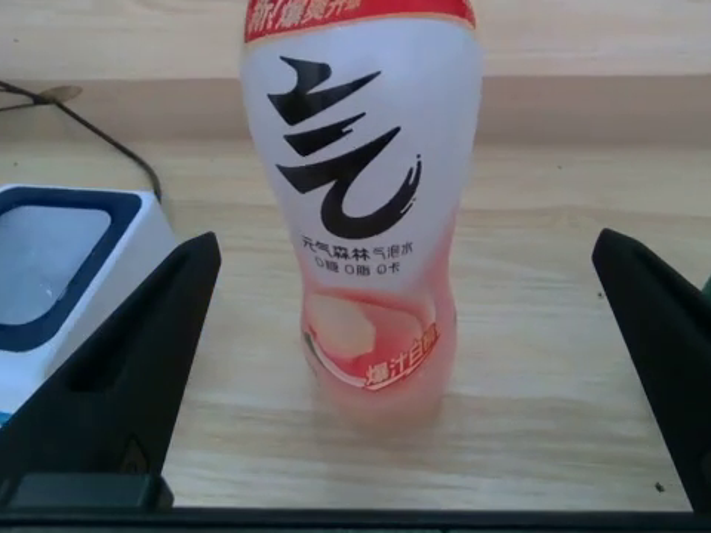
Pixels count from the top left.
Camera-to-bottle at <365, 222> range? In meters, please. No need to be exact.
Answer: 0.13
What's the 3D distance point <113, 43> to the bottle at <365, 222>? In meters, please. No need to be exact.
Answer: 0.49
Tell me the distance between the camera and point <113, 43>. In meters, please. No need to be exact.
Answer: 0.50
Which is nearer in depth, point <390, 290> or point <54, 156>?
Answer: point <390, 290>
